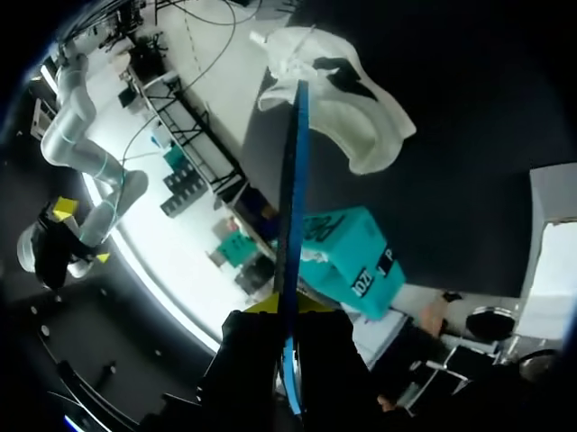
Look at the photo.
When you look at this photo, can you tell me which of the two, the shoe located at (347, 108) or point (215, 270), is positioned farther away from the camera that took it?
Point (215, 270).

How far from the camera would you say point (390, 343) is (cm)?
209cm.

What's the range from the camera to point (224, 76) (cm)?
161cm.

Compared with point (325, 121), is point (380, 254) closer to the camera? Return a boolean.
False

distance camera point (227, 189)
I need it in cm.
224cm.

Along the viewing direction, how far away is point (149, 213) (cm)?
254cm.

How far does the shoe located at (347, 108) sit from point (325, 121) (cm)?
4cm.

